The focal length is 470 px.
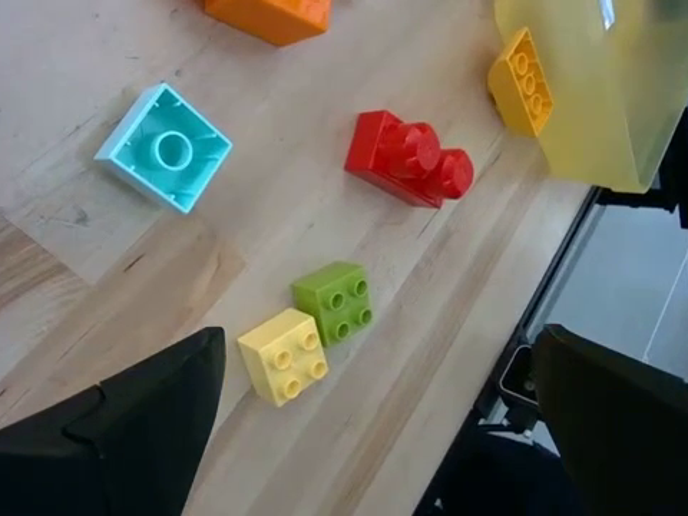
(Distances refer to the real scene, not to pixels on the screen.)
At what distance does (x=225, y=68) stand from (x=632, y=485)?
7.36 inches

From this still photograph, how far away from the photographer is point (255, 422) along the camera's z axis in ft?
0.74

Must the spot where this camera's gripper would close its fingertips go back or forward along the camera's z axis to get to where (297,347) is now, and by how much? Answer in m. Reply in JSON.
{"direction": "forward", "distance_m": 0.100}

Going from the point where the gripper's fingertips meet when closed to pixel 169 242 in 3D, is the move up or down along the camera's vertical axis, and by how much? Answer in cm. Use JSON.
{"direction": "up", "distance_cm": 2.6}

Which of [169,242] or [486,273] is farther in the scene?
[486,273]

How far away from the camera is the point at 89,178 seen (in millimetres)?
161

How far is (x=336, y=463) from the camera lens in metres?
0.27

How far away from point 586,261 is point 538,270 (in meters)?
2.57

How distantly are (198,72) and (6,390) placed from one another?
13.4 centimetres

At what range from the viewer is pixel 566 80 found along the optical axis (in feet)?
1.01

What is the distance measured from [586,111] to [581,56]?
0.137 ft

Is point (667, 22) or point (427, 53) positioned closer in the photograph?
point (427, 53)

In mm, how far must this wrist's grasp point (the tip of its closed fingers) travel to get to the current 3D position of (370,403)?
184

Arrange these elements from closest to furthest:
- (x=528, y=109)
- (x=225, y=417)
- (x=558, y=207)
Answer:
1. (x=225, y=417)
2. (x=528, y=109)
3. (x=558, y=207)

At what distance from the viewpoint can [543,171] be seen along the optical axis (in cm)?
38.0

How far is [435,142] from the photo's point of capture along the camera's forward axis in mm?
227

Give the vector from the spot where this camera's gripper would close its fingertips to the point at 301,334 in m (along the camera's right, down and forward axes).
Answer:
(-0.027, 0.015, 0.100)

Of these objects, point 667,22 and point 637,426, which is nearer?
point 637,426

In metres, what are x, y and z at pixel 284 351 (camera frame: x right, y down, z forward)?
(-0.026, 0.041, 0.204)

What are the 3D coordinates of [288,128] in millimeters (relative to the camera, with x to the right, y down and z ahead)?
(-25, -59, 213)

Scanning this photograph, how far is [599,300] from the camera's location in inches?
112.30

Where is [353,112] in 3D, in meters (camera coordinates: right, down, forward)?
(0.005, -0.074, 0.237)

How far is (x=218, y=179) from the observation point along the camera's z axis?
19.4 cm

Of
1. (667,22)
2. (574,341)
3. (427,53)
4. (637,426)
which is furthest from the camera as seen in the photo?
(667,22)

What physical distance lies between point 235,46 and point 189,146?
5.7 centimetres

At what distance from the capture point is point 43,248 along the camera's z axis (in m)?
0.15

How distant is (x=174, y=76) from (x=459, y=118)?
18.4cm
